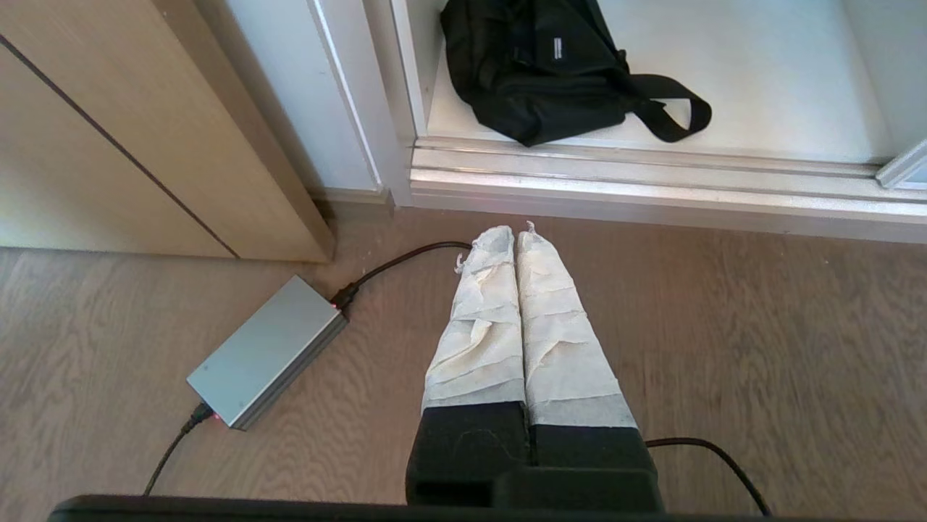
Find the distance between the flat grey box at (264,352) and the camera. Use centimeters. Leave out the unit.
68.5
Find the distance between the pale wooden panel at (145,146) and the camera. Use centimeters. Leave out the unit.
50.6
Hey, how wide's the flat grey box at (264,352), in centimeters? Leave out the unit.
11.3
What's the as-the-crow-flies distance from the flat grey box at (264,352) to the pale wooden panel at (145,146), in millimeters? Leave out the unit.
317
